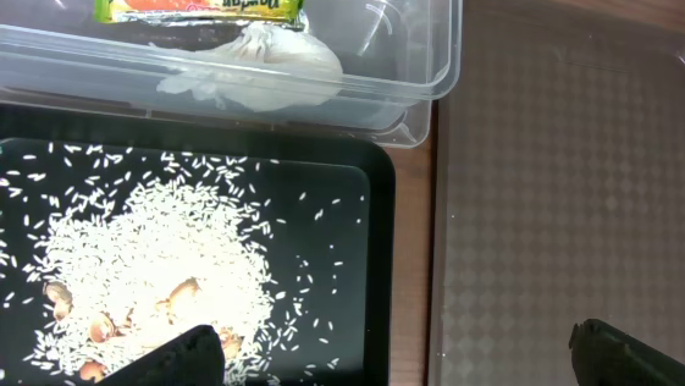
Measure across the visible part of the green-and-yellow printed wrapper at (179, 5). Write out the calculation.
Actual size ≈ 13.4 cm
Opposite edges: (95, 5), (302, 5)
Apparent size = 302 - 95 = 207 px
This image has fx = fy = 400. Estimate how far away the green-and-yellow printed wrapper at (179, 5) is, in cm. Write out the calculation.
Distance from the camera = focal length × actual size / apparent size = 400 × 13.4 / 207 = 25.9 cm
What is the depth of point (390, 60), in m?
0.326
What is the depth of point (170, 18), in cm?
26.9
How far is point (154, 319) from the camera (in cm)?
26.1
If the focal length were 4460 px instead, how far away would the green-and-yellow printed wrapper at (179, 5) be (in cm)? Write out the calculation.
Distance from the camera = focal length × actual size / apparent size = 4460 × 13.4 / 207 = 288.7 cm
